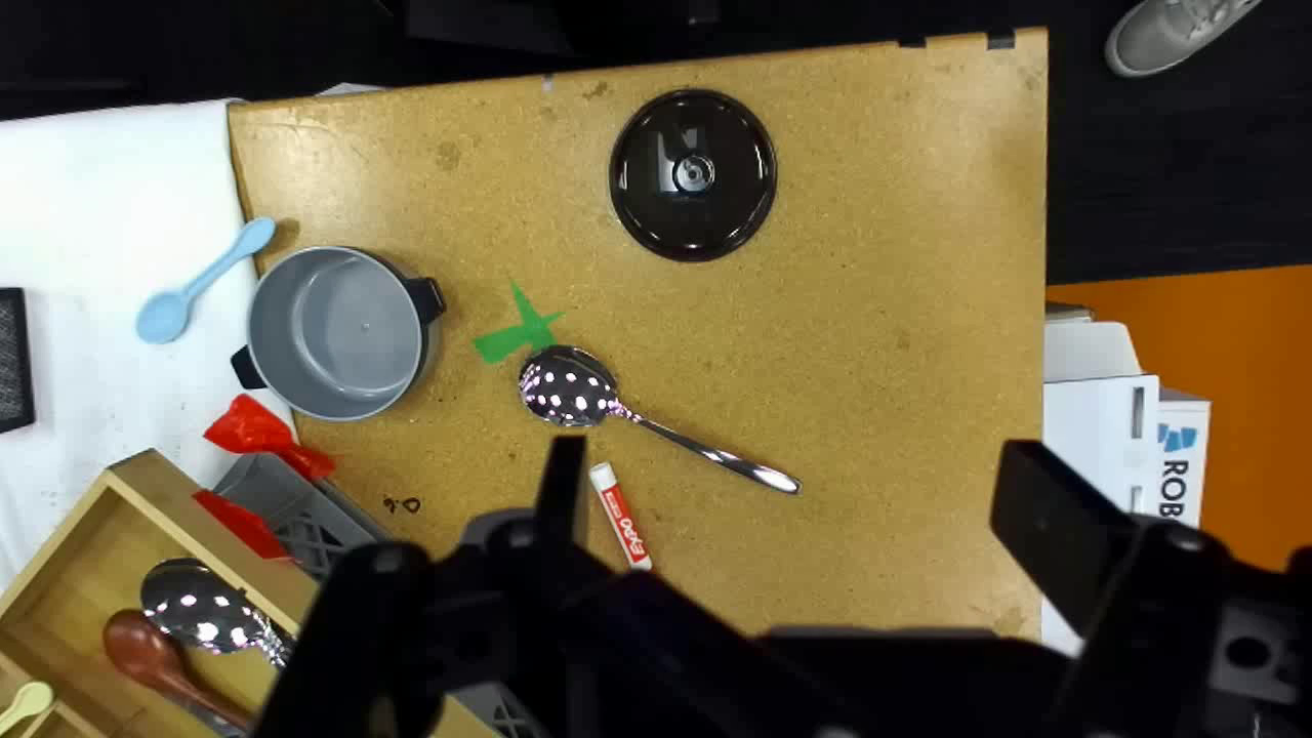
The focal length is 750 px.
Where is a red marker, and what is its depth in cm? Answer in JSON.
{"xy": [603, 475], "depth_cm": 58.9}
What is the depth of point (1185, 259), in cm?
131.1
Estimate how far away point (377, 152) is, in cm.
55.7
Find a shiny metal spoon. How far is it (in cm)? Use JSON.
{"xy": [567, 382], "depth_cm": 56.6}
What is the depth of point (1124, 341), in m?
0.905
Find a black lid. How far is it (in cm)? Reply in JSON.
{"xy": [694, 152], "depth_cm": 53.8}
